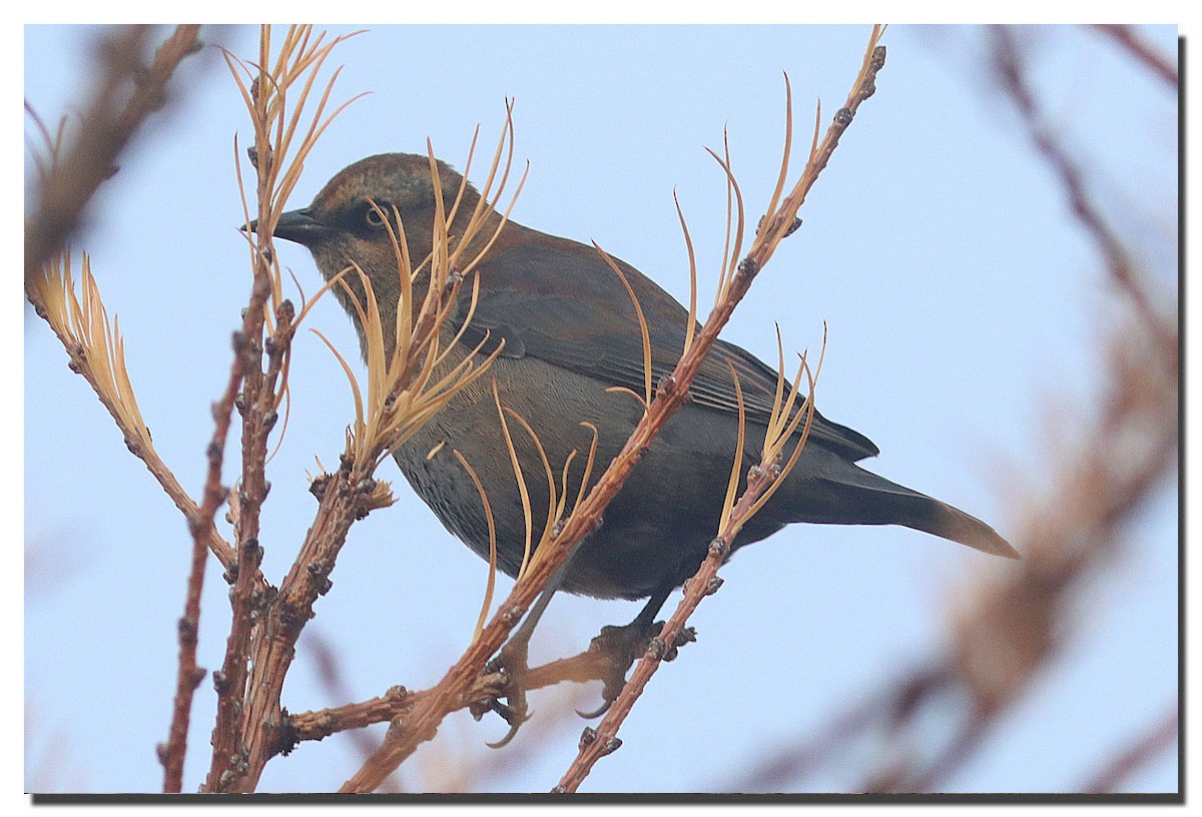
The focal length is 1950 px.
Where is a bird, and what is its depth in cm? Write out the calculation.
Pixel: (581, 398)
Edge pixels: (286, 212), (1014, 555)
Span in pixels = sqrt((1014 - 286)^2 + (555 - 212)^2) = 805 px
Actual span: about 20.5 cm
Depth = focal length * actual span / span in pixels = 1950 * 20.5 / 805 = 49.7 cm
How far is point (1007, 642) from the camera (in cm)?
27.4
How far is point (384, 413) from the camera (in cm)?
36.2
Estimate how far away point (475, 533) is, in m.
0.493
